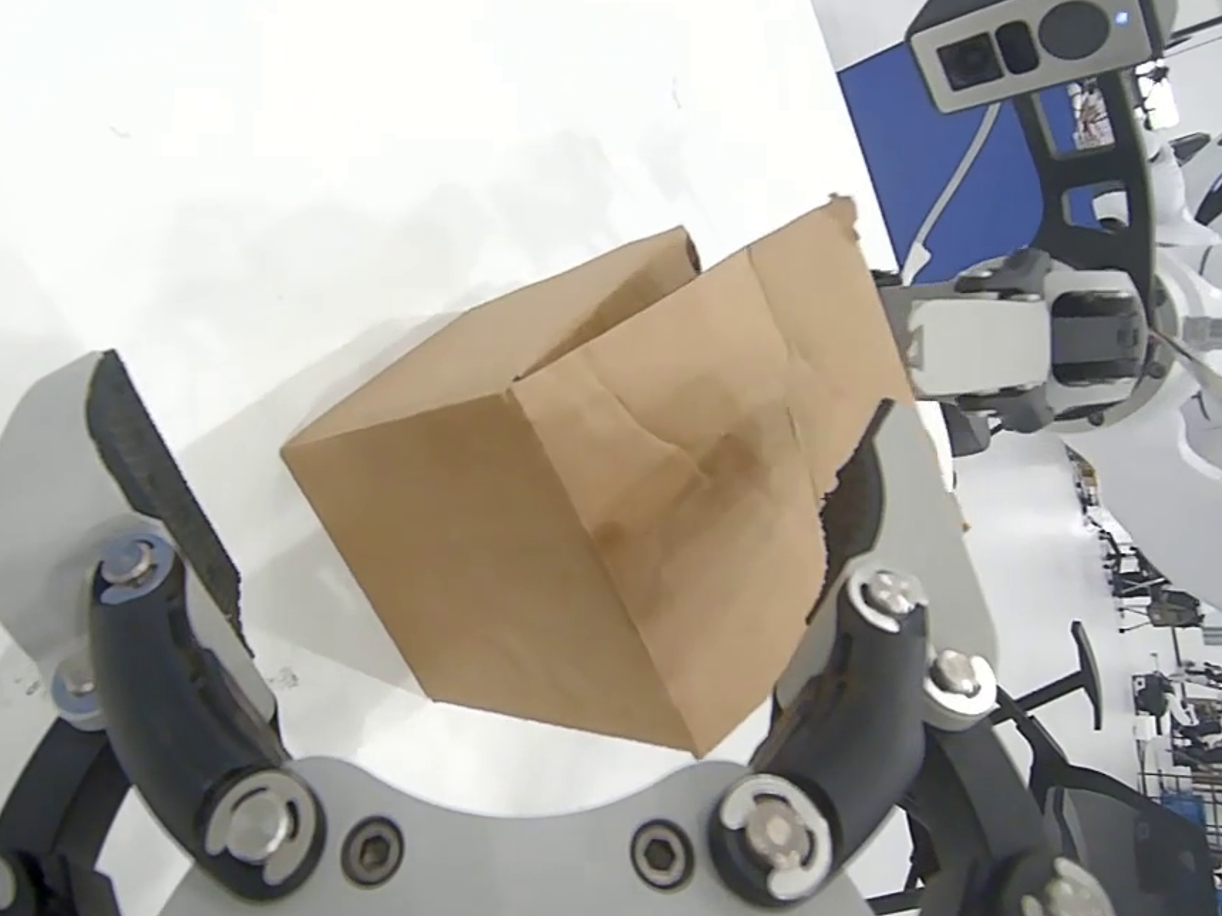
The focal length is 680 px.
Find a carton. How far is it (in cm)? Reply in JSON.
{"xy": [554, 521], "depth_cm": 11.6}
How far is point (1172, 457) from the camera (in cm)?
26.3
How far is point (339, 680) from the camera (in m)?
0.166
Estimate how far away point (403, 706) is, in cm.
17.7
